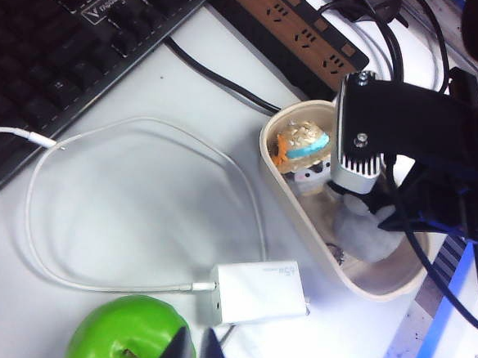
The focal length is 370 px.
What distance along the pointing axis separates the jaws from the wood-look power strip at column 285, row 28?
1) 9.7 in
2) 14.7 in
2)
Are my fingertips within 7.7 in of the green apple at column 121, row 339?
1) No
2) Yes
2)
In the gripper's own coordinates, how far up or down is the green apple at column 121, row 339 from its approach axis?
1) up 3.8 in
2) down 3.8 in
2)
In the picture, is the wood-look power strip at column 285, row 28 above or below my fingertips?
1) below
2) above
2)
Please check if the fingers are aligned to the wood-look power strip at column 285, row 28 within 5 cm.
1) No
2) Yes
1)
